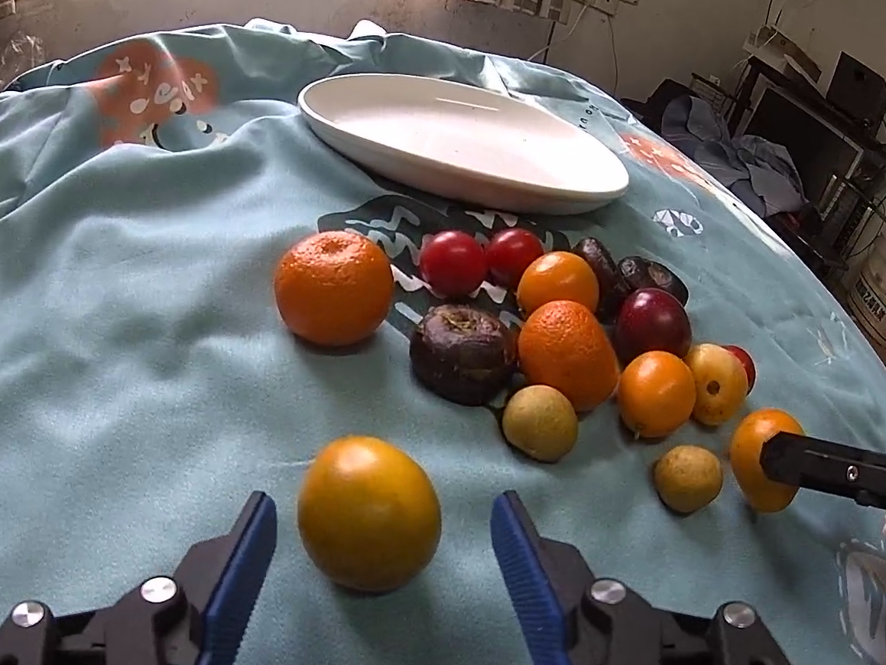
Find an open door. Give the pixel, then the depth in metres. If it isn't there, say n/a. n/a
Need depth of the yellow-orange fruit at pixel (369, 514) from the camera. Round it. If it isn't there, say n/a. 0.11 m
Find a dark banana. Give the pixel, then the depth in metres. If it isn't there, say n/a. n/a
